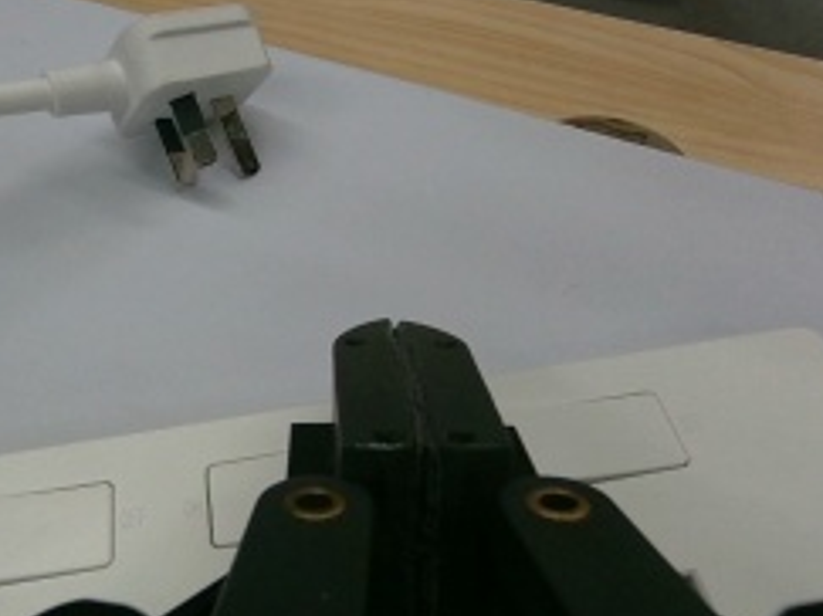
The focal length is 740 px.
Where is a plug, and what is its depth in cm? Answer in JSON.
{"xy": [184, 62], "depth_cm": 16.8}
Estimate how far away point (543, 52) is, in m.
0.260
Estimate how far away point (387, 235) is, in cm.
17.8
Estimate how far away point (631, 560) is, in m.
0.062
